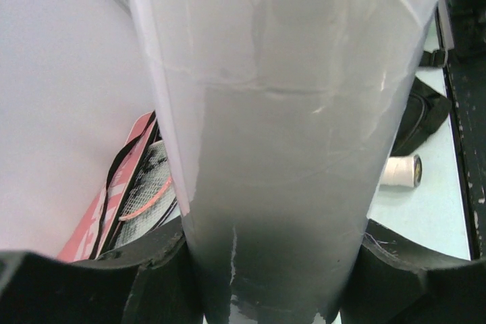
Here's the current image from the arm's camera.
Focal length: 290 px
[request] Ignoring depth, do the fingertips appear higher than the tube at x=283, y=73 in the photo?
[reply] no
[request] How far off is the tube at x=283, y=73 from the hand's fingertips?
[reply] 0.106 meters
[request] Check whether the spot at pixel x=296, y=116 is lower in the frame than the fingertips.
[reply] no
